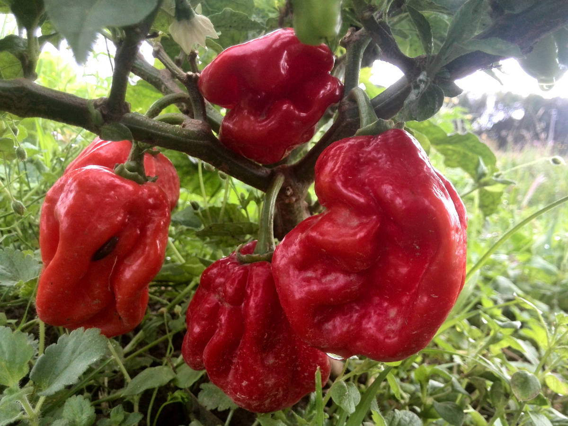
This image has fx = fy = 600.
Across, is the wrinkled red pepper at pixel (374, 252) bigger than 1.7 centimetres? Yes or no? Yes
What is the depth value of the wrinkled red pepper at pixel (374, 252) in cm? 14.3
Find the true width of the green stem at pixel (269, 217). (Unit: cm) 0.4
